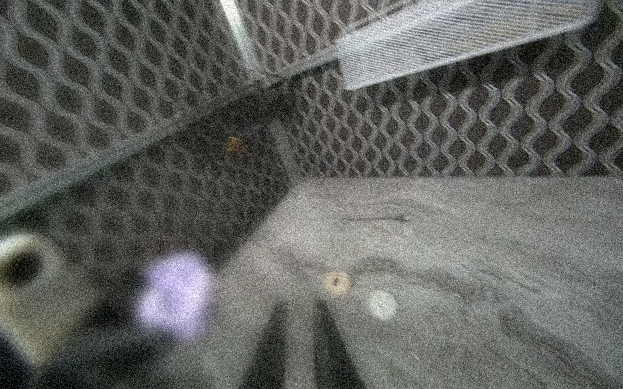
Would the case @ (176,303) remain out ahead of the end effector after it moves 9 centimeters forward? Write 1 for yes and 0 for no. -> 0
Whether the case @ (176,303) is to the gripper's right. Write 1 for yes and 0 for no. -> 0
